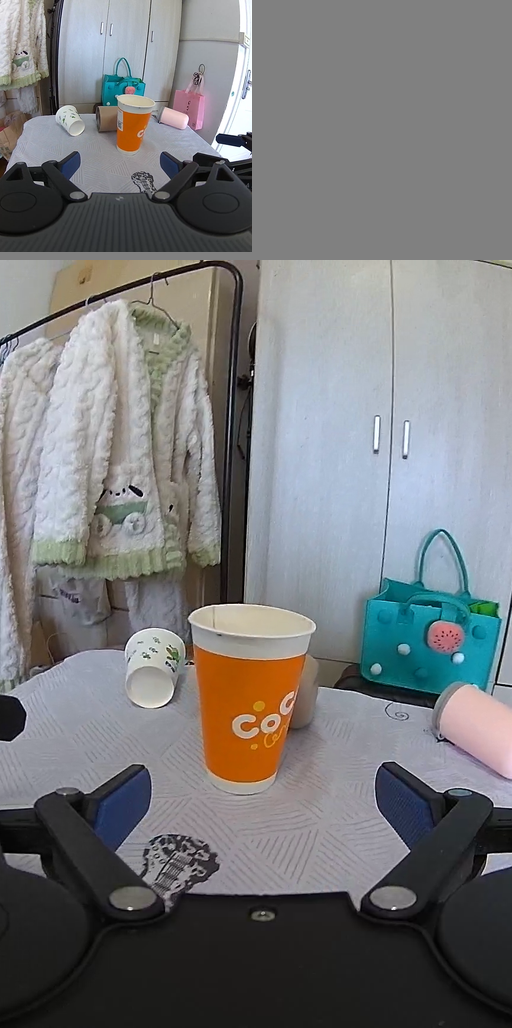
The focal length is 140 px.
Which one is less deep in the scene, the white door at (241, 108) or the tablecloth at (97, 165)? Use a full sentence.
The white door at (241, 108) and the tablecloth at (97, 165) differ in depth, and the closer of them is the tablecloth.

Could you figure out which of the spot at pixel (148, 185) and the pink bag at (189, 108) is farther away? Use a full sentence.
Between the spot at pixel (148, 185) and the pink bag at (189, 108), the one lying at greater depth is the pink bag at (189, 108).

Seen from the camera, which is farther off, the orange cup at (133, 124) or the spot at pixel (159, 18)? Use a full sentence.
Measured from the camera, the farther of the orange cup at (133, 124) and the spot at pixel (159, 18) is the spot at pixel (159, 18).

How much distance separates the camera from the spot at pixel (111, 79)? Use a full sentence.
From the viewpoint of this photo, the spot at pixel (111, 79) is 99.1 cm away.

How far is the orange cup at (133, 124) located from the tablecloth at (97, 165)? Reply in plain English.
Straight-line distance, the orange cup at (133, 124) to the tablecloth at (97, 165): 12.0 cm.

